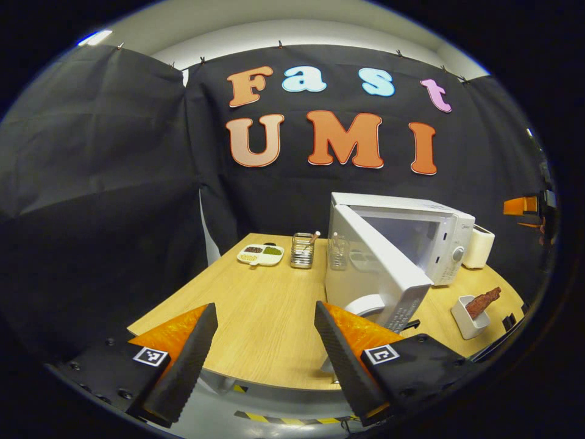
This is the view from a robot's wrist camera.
Of the spot at pixel (x=258, y=111) and the wooden table near (x=262, y=311), the lower depth value goes to the wooden table near (x=262, y=311).
The spot at pixel (x=293, y=207) has a depth from the camera of 990 mm.
Measured from the camera, the spot at pixel (x=136, y=246) is 613 mm away.
From the lens, the spot at pixel (x=156, y=217) is about 728 mm away.
The distance between the lens and the spot at pixel (x=202, y=255) is 1066 mm.
